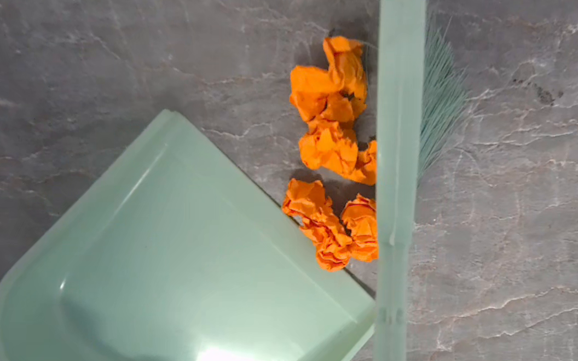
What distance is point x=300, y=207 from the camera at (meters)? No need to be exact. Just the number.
0.19
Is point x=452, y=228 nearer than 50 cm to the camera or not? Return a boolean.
true
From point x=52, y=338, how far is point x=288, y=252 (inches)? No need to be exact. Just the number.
5
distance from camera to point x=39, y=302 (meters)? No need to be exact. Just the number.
0.21
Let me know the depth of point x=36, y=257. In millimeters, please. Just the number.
210
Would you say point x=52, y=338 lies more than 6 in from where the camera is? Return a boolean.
true
